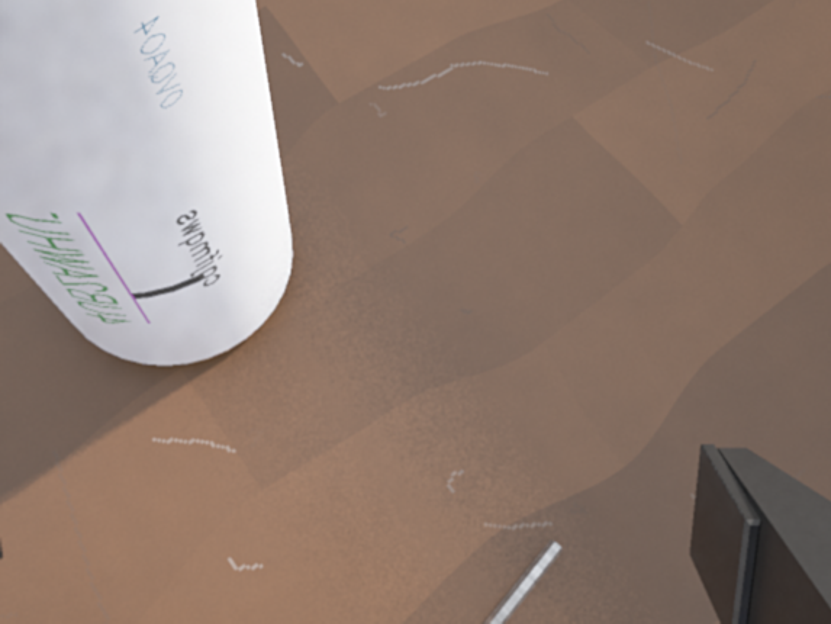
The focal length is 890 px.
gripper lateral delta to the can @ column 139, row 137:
left: 28 millimeters
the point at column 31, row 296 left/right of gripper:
left
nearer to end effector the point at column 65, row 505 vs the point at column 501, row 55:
the point at column 65, row 505
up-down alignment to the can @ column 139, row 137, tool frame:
up: 36 millimeters
